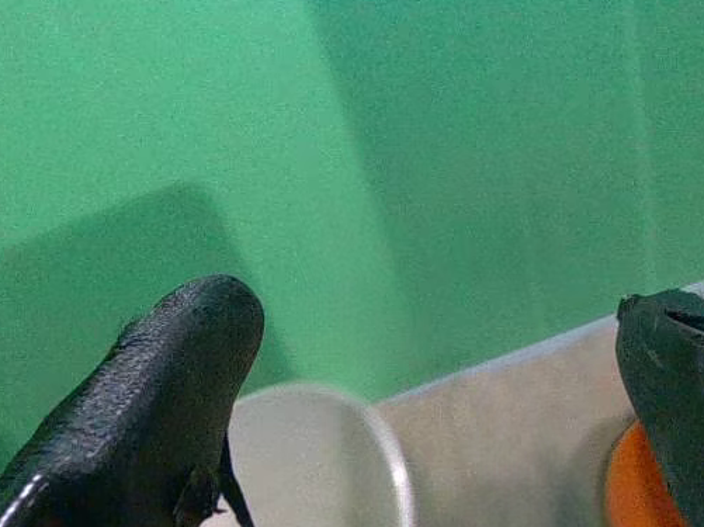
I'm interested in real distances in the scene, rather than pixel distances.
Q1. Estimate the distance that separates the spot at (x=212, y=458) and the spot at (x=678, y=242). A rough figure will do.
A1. 41 cm

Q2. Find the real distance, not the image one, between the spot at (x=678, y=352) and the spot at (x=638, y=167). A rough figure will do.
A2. 34 cm

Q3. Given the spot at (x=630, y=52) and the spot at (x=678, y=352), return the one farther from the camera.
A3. the spot at (x=630, y=52)

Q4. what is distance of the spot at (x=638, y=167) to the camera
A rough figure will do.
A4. 37 cm

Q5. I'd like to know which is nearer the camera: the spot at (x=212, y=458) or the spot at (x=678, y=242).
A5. the spot at (x=212, y=458)

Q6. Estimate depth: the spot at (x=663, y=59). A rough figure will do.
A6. 35 cm

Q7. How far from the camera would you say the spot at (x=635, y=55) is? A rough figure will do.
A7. 34 cm

